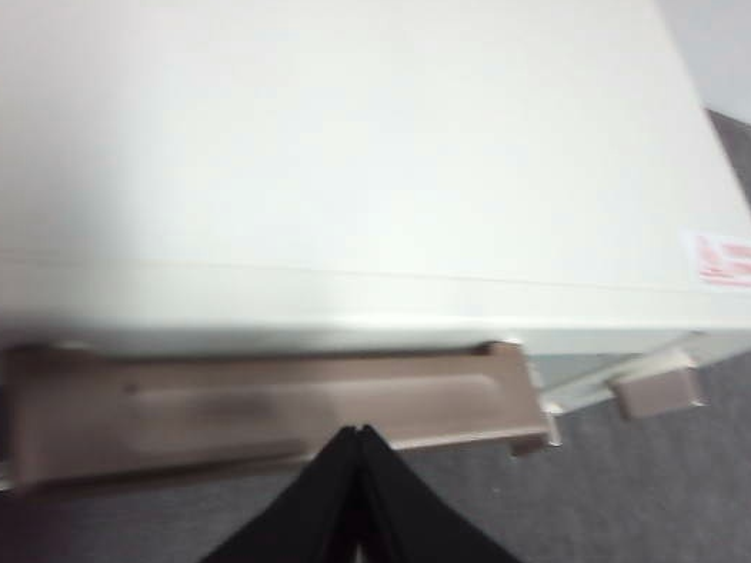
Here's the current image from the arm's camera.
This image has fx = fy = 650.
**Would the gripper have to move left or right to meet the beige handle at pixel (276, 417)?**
left

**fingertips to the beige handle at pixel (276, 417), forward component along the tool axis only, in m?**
0.018m

